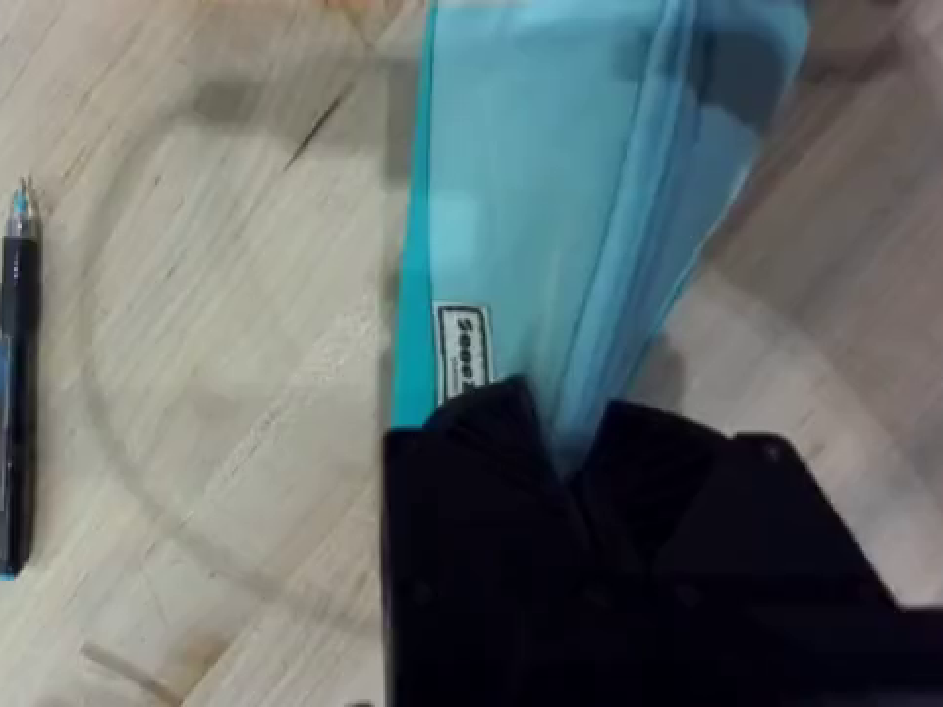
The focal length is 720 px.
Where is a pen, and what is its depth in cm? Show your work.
Position in the image: (10, 440)
Edges: (6, 578), (20, 182)
Size in the image = sqrt((20 - 6)^2 + (578 - 182)^2) = 396 px
True size ≈ 14.6 cm
Depth = focal length * true size / size in the image = 720 * 14.6 / 396 = 26.5 cm
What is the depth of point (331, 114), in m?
0.246
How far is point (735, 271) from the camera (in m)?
0.248
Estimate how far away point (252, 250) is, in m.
0.254
